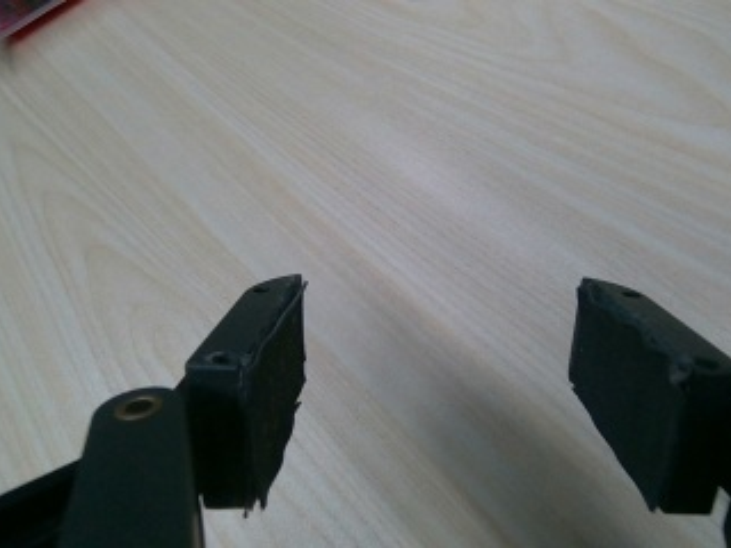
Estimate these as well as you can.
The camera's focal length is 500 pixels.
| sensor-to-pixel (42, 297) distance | 0.190 meters |
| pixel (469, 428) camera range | 0.128 meters |
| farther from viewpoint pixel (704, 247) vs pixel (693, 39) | pixel (693, 39) |
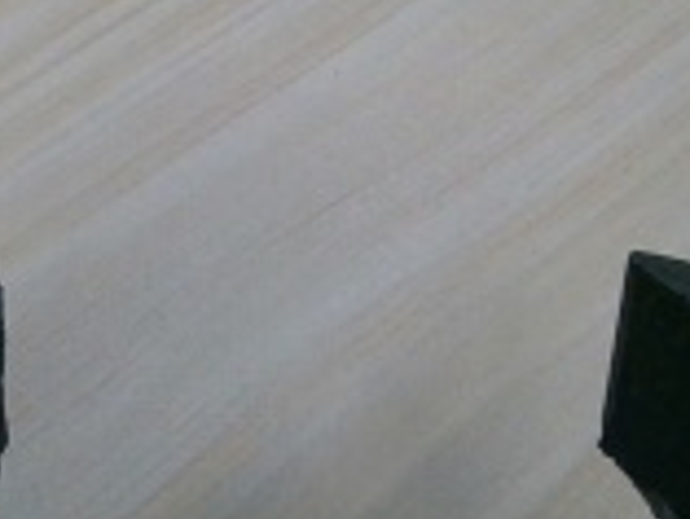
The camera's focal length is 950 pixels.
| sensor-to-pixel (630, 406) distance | 0.103 meters |
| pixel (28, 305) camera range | 0.150 meters |
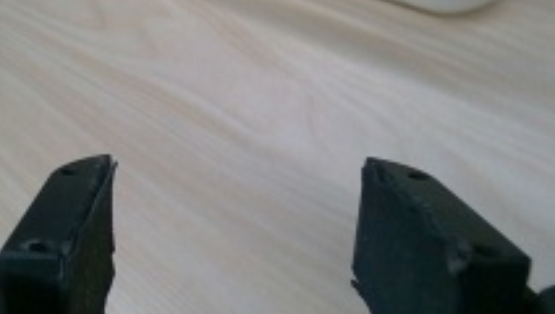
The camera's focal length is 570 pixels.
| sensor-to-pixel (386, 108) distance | 0.223 meters |
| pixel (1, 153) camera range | 0.265 meters |
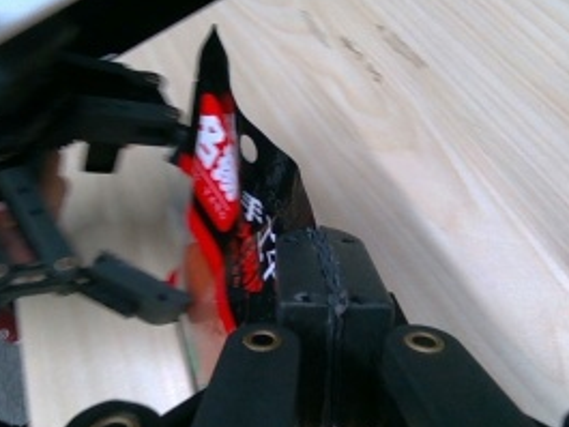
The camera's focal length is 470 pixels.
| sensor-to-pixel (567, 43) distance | 0.268 meters |
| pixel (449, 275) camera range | 0.222 meters |
